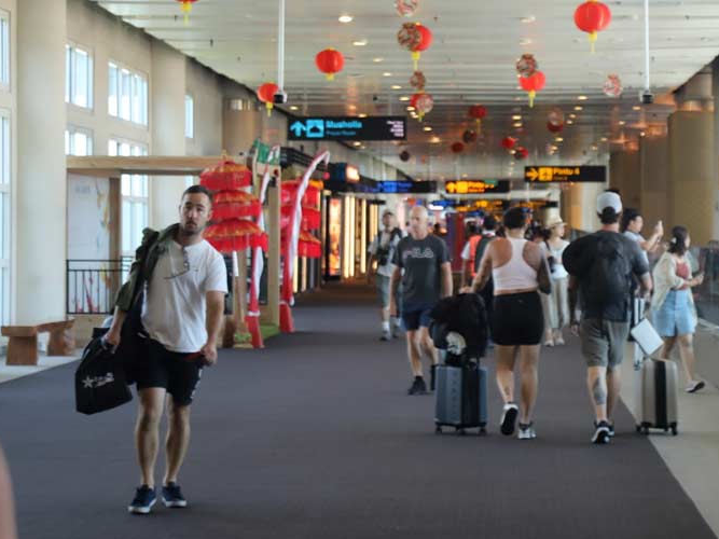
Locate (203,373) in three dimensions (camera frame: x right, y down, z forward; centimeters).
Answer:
(-164, 109, 1409)

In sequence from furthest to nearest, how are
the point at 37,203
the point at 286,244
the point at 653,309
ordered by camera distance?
the point at 286,244, the point at 37,203, the point at 653,309

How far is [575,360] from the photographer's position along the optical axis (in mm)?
16074

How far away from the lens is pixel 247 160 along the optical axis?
18.3 meters

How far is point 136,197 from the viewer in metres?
22.9

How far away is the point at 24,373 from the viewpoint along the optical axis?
14.3 metres

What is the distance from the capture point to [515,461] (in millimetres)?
8518

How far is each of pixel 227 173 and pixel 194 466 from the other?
941 centimetres

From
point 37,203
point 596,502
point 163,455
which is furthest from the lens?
point 37,203

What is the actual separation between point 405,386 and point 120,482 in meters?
5.69

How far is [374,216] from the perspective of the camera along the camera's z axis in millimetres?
57228

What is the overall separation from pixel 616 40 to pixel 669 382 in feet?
44.3

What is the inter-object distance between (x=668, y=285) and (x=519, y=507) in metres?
5.63

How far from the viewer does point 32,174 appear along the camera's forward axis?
16570mm

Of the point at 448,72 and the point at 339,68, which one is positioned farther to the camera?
the point at 448,72

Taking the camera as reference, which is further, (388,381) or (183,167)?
(183,167)

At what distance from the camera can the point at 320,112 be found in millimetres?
34304

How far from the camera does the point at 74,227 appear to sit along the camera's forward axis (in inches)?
747

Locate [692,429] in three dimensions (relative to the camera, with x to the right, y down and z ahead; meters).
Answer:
(2.53, 1.21, 10.20)

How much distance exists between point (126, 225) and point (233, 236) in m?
5.53

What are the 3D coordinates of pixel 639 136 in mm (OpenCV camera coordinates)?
(9355, -4444, 44878)

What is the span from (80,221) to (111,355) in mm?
12613

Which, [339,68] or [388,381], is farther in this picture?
[339,68]
